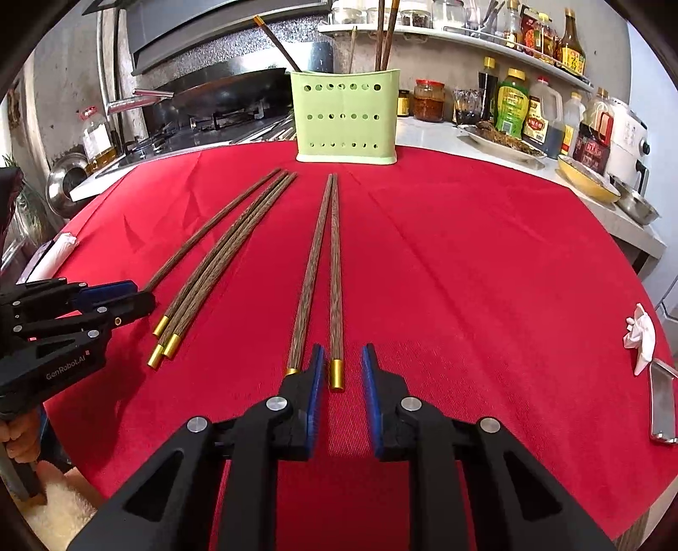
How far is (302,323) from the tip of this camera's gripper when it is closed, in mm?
33

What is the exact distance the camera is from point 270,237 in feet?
0.683

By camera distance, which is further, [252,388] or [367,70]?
[367,70]

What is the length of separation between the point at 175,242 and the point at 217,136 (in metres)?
0.469

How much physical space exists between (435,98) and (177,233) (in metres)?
0.723

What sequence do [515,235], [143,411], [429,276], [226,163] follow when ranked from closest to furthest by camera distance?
[143,411] < [429,276] < [515,235] < [226,163]

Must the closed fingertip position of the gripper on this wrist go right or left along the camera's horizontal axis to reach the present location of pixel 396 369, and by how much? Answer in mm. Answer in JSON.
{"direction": "right", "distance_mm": 27}

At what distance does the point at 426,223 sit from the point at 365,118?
0.175 m

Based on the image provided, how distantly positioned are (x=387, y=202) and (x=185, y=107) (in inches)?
24.86

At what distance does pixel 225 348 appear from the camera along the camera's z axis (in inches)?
5.44

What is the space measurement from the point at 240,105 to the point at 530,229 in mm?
709

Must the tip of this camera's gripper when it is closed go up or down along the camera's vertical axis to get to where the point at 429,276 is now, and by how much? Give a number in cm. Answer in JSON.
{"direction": "up", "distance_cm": 4.5}

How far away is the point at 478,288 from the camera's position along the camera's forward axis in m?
0.166

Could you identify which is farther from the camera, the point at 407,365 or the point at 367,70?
the point at 367,70

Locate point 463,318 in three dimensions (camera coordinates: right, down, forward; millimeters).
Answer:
(75, 18, 149)

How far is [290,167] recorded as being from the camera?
321 mm

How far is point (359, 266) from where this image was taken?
0.182m

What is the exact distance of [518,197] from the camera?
270mm

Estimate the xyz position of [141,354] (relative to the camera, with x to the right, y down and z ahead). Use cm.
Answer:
(-13.3, 4.4, 13.1)

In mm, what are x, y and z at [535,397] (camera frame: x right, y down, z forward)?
(110, 62, 109)

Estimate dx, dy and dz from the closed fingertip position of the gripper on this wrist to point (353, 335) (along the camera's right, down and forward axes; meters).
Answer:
(0.005, -0.011, 0.015)

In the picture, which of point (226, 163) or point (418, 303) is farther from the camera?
point (226, 163)

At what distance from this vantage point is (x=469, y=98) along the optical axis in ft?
1.746

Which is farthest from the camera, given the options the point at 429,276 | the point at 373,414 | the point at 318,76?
the point at 318,76

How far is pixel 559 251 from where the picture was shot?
0.640 feet

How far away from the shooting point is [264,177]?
291 millimetres

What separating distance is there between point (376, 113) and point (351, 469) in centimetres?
34.9
